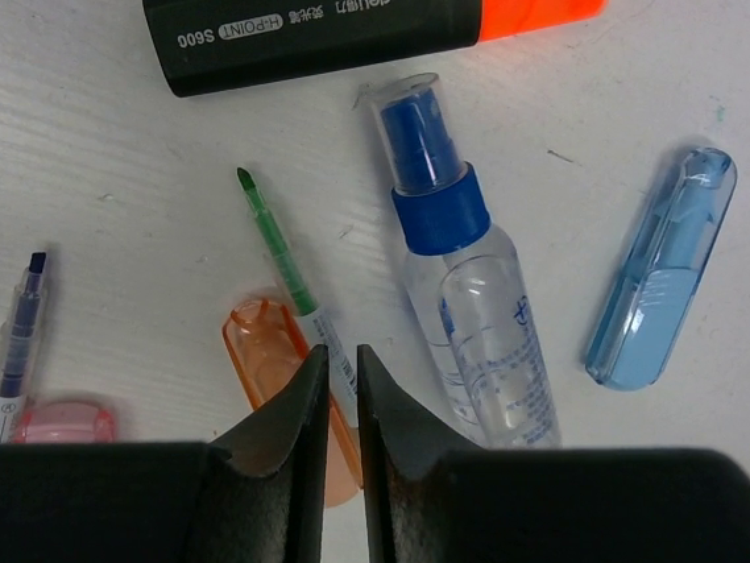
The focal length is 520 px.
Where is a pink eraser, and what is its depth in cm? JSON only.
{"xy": [61, 422], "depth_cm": 15.3}
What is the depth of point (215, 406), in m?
0.170
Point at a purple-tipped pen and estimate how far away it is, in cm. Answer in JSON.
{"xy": [15, 339], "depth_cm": 14.0}
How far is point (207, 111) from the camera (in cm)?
13.0
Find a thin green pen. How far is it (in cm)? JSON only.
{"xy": [280, 255], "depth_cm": 14.6}
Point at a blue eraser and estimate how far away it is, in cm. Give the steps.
Location: (659, 268)
Endpoints: (612, 388), (713, 148)
Apparent size = sqrt((713 - 612)**2 + (388 - 148)**2) = 260 px
Actual size ~ 8.4 cm
Distance = focal length * actual size / apparent size = 520 * 8.4 / 260 = 16.8 cm
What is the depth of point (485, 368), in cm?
15.4
